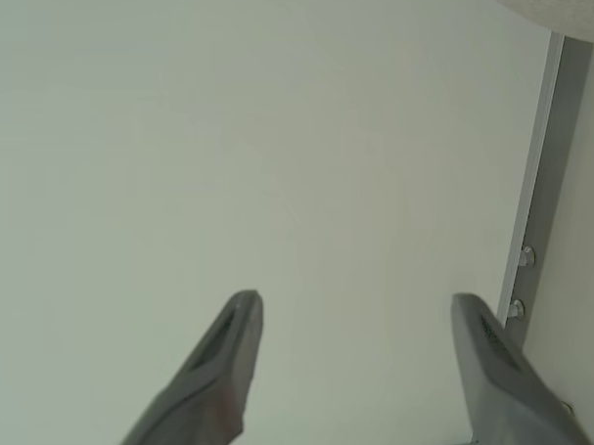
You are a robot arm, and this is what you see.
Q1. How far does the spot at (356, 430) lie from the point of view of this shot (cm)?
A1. The spot at (356, 430) sits about 84.8cm away.

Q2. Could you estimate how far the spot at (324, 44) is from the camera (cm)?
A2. Somewhere near 60.2cm.

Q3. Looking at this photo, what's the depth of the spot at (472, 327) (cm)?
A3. I'd say 9.2cm.

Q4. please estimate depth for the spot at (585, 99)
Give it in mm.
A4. About 660mm from the camera.

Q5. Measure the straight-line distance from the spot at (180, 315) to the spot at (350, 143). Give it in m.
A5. 0.355m

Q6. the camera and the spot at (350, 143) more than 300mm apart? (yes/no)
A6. yes

